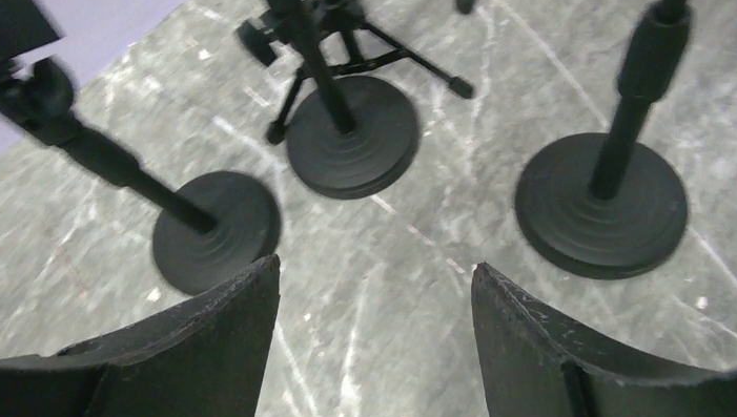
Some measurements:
Measured point to point, the surface at (344,271) and the surface at (201,80) are 26.3 cm apart.
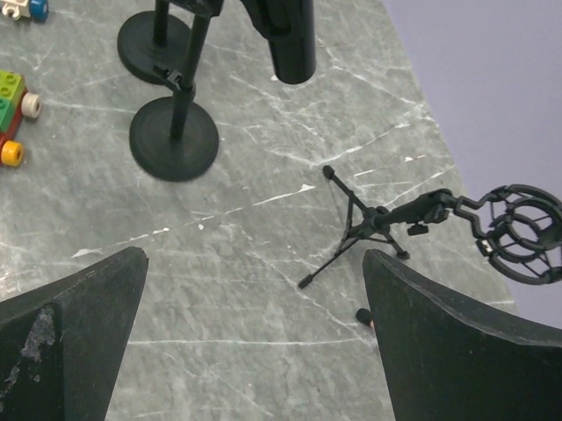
Measured point to point, the surface at (8,31) and the surface at (125,359) are 43.0 cm apart.
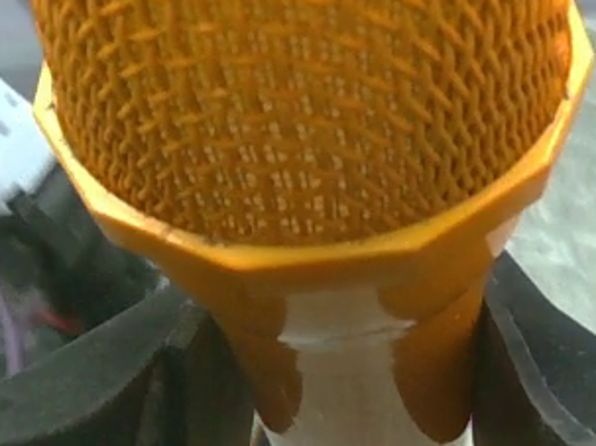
Measured point to point, the surface at (400,75) and the surface at (178,175) are 1.8 cm apart.
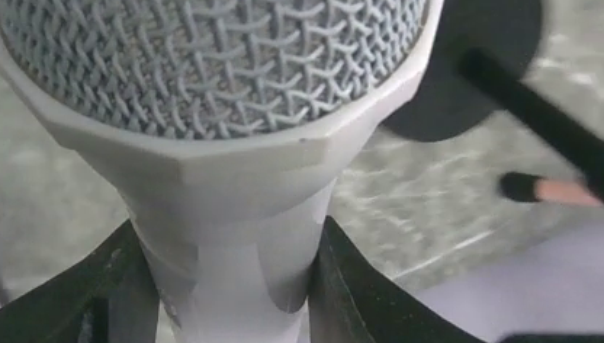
Measured point to point, the surface at (225,163) and the surface at (379,173) are 30.9 cm apart.
